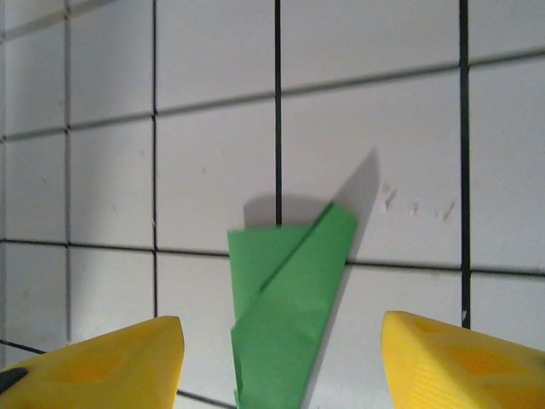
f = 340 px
**depth from camera for the thin bright green paper sheet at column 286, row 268**
Around 19.8 centimetres.

**Relative to the gripper, how far over to the left or right is the thin bright green paper sheet?**
It's 0.6 centimetres right.

